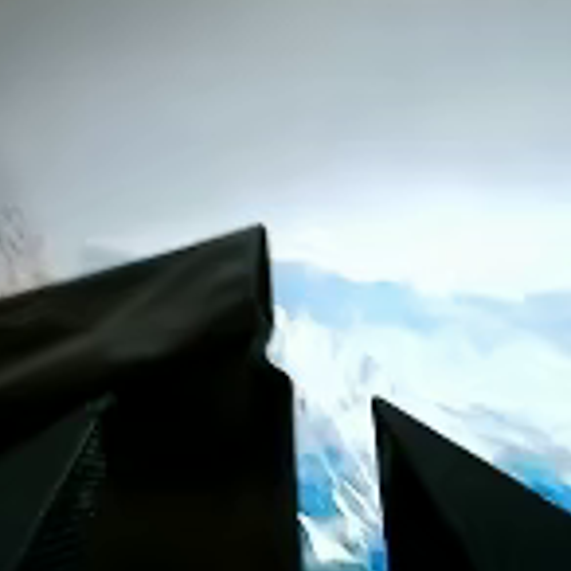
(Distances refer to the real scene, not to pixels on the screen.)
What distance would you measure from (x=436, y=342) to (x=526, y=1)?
203 millimetres

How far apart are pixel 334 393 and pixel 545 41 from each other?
22.7 centimetres

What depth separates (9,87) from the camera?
59.0cm

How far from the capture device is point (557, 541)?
0.110 meters

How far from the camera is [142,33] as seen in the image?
57.8 centimetres

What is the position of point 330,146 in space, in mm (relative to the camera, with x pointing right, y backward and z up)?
(25, -516, 79)

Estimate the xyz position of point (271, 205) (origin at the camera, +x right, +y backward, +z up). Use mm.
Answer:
(-8, -510, 45)

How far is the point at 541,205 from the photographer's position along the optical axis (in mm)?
479

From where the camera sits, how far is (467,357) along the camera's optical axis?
0.461 metres

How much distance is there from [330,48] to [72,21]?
182mm

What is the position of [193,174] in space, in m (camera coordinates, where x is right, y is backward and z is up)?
(-0.054, -0.530, 0.066)

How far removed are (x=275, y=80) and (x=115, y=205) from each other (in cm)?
12.1

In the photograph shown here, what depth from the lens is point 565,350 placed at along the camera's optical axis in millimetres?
453

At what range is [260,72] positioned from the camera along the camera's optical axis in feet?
1.786

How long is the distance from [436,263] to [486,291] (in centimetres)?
3.0

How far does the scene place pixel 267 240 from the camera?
1.636ft

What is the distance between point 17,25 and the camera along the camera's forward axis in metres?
0.608

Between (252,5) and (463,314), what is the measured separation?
0.785 ft
